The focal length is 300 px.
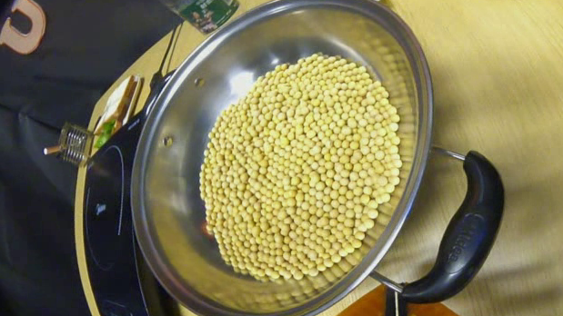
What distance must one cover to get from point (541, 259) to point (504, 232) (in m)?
0.031

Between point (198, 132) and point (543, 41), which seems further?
point (198, 132)

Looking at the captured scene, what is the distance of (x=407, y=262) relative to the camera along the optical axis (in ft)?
0.521

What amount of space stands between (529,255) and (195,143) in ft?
0.974

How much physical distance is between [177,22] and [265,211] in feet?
2.234

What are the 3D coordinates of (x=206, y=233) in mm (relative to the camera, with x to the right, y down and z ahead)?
(-71, 73, 248)

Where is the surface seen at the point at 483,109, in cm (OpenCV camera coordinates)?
(13.3, -3.9, 15.8)

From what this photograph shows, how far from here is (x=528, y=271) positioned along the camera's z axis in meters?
0.108

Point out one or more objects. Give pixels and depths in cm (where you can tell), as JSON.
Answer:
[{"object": "black induction cooktop", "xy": [114, 227]}, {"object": "steel pot", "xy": [191, 146], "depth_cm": 28.7}]

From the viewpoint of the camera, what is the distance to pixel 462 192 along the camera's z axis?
0.151 meters

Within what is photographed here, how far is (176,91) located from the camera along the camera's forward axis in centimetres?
27.4

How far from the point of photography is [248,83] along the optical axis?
0.272 m

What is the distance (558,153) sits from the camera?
11.7cm

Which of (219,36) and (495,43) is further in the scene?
(219,36)

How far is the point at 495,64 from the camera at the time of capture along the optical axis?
0.533 feet

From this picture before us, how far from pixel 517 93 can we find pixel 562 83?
0.128 ft

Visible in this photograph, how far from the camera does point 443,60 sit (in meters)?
0.191

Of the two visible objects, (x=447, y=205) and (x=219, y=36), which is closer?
(x=447, y=205)
